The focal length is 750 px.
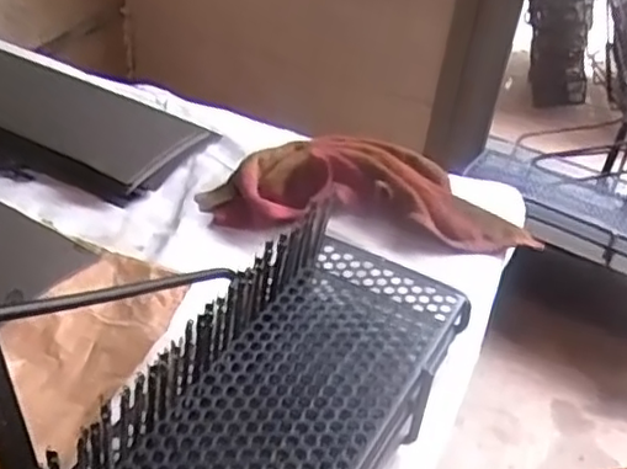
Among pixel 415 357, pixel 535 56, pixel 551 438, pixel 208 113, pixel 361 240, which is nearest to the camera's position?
pixel 415 357

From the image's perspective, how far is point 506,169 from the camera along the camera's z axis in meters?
1.82

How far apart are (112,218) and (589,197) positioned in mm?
1054

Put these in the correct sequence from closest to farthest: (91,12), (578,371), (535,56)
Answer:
(578,371), (91,12), (535,56)

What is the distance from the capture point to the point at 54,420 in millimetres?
564

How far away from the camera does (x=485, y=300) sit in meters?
0.78

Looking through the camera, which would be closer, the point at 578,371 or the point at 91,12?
the point at 578,371

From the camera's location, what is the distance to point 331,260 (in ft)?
1.99

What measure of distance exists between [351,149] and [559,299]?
2.599ft

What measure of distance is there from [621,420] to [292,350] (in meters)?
1.15

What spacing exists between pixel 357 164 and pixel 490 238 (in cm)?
16.1

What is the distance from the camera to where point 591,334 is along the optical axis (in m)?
1.50

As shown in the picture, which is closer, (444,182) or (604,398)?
(444,182)

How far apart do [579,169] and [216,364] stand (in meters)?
1.48

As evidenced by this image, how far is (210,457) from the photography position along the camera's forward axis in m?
0.45

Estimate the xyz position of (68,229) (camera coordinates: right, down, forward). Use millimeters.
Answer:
(-250, -5, 753)

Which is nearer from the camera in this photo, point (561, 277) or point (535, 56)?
point (561, 277)

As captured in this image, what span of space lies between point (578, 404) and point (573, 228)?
1.116ft

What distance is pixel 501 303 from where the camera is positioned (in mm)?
1456

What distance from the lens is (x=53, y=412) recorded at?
0.57 meters

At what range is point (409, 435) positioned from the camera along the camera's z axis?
1.840 feet

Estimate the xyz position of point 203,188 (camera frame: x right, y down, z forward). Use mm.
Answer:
(-121, -50, 819)

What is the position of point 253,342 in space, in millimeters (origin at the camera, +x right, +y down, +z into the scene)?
(-43, 76, 525)
